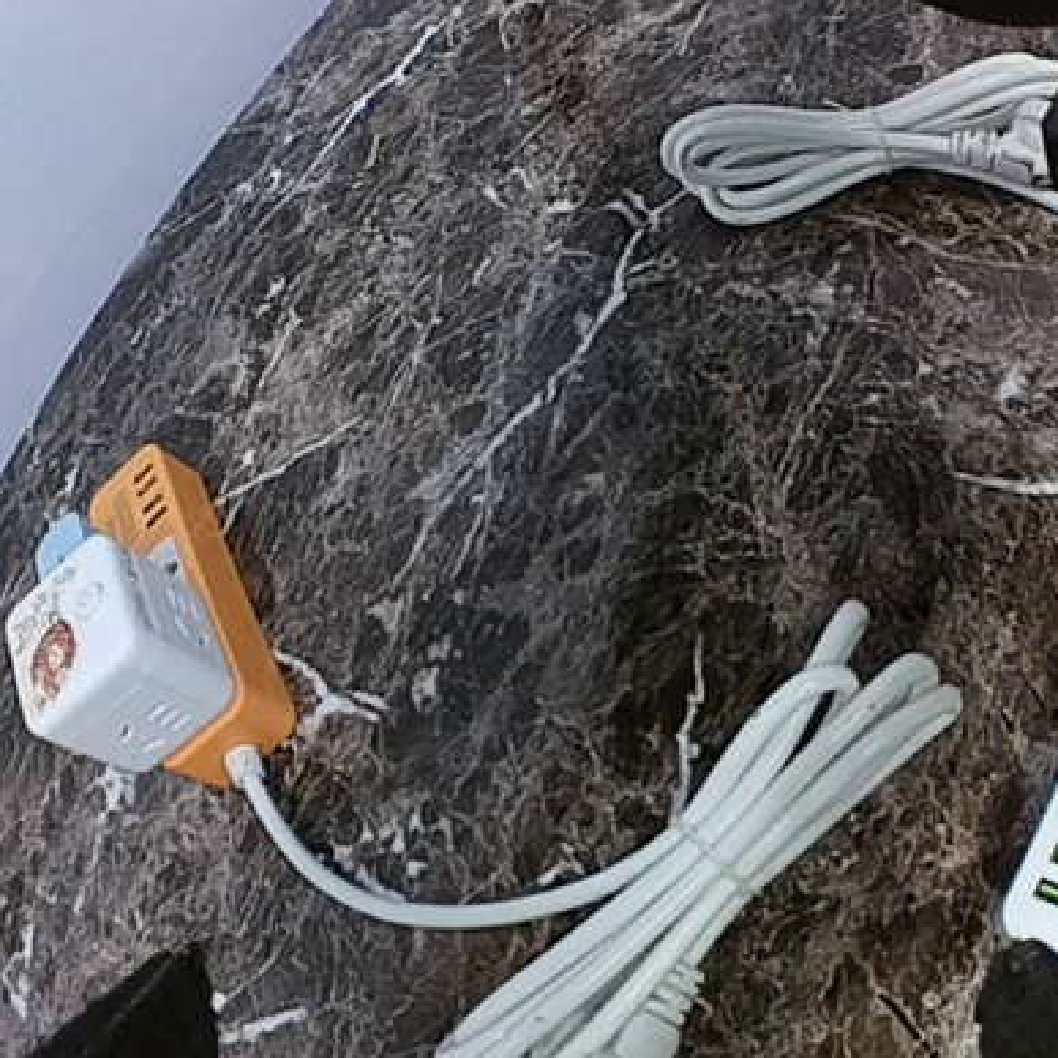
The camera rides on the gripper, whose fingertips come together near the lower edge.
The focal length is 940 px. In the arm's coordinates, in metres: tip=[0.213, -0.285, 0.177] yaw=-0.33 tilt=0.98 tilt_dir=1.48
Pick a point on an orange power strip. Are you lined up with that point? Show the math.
Orange power strip: at (154, 503)
Spot straight below the gripper: (817, 1001)
Error right in the image ≈ -0.254 m
Error up in the image ≈ 0.198 m
Image right, in the arm's axes = (cos(yaw), sin(yaw)) = (cos(-0.33), sin(-0.33)) = (0.946, -0.324)
Image up, in the arm's axes = (-sin(yaw), cos(yaw)) = (0.324, 0.946)
Move = error right · image right + error up · image up = -0.254 · (0.946, -0.324) + 0.198 · (0.324, 0.946) = (-0.176, 0.270) m
Target = tip + move = (0.213, -0.285) + (-0.176, 0.270) = (0.037, -0.015) m
Distance to move = √((-0.176)² + 0.270²) = 0.322 m
Lined up (within 0.02 m)? 0.322 ≥ 0.02, so no
